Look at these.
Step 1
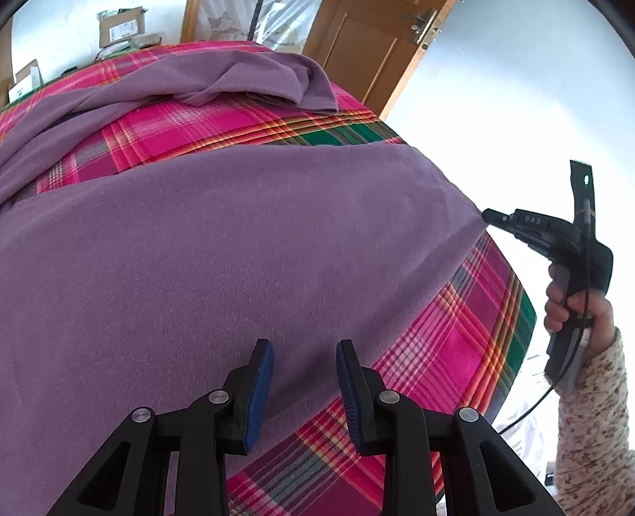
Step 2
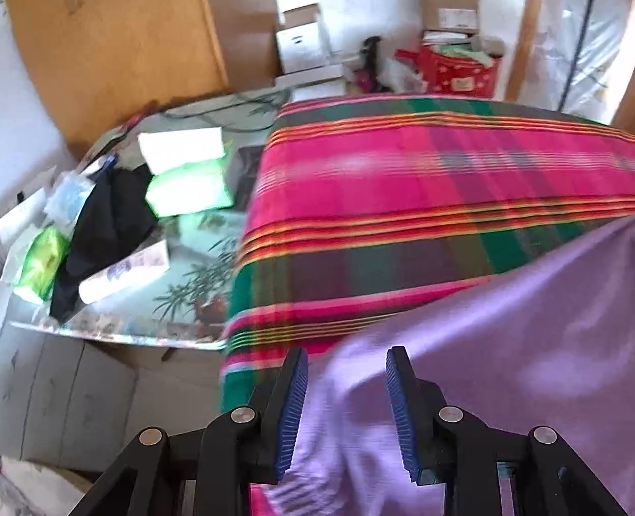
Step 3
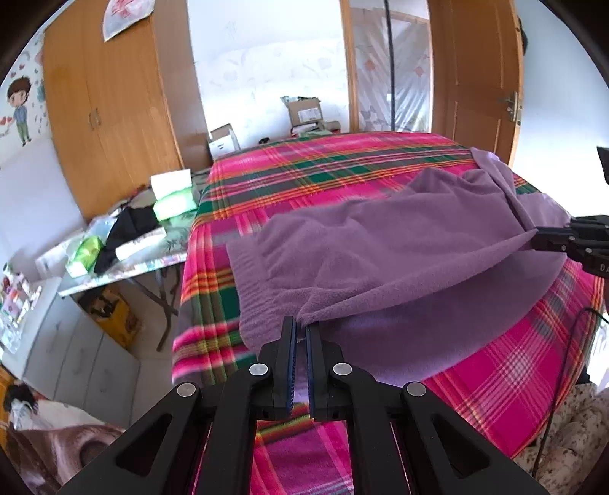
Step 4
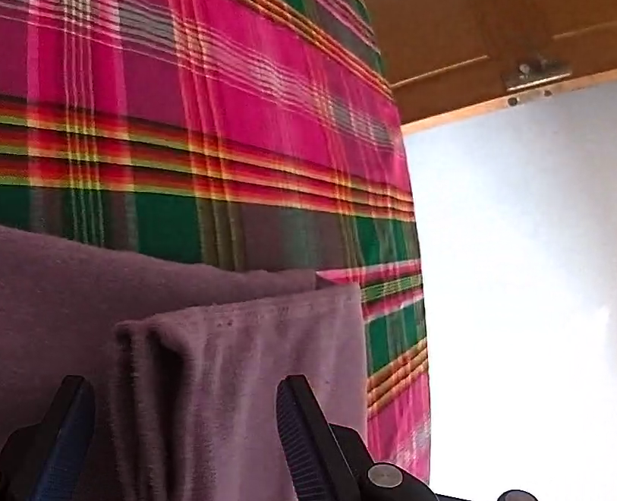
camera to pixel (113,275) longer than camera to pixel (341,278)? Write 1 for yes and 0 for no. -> 0
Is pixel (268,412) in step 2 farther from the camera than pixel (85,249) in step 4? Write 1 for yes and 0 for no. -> 0
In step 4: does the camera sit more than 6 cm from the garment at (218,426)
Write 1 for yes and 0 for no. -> 1
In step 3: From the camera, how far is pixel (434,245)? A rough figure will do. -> 20 cm
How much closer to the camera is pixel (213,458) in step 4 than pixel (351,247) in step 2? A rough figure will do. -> 8 cm
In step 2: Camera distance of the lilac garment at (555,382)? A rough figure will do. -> 14 cm
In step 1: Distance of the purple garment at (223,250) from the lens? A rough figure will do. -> 14 cm
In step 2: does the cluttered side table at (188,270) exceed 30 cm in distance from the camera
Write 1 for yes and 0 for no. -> 1
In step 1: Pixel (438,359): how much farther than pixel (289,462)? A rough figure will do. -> 6 cm
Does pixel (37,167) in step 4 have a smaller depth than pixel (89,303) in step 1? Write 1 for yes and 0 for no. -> 0
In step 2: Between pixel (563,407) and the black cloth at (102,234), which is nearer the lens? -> pixel (563,407)
